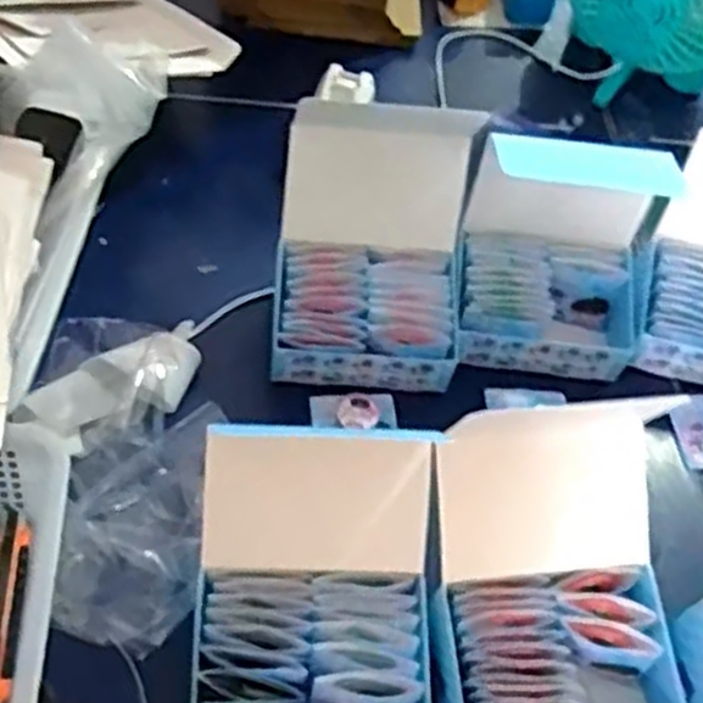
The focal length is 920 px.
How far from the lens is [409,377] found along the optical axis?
0.75 metres

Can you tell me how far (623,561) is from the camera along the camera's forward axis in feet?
2.10

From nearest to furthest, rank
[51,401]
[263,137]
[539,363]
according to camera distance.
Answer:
1. [51,401]
2. [539,363]
3. [263,137]

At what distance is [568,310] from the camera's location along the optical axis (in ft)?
2.67

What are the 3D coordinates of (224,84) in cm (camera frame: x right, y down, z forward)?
(-14.5, -30.4, 104.2)

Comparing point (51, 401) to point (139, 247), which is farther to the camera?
point (139, 247)

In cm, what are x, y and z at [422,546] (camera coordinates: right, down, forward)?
(4.5, 12.7, 60.4)

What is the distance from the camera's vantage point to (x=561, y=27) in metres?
1.10

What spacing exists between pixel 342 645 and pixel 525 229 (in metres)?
0.40

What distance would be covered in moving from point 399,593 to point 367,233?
0.31 m

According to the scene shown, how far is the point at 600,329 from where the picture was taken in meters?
0.82

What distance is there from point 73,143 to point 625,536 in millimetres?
502

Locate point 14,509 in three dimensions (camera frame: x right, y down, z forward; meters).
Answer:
(-0.244, 0.114, 0.647)

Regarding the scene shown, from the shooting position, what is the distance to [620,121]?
1.04 metres

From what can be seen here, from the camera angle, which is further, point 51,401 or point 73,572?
point 51,401

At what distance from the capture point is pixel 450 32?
1098 millimetres

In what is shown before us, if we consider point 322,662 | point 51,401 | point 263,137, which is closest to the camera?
point 322,662

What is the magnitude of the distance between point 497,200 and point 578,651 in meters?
0.38

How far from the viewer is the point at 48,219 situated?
2.272 feet

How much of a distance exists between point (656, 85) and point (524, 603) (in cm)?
66.8

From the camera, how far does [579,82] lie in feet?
3.38

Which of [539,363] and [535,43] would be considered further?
[535,43]

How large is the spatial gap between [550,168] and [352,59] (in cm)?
41.7
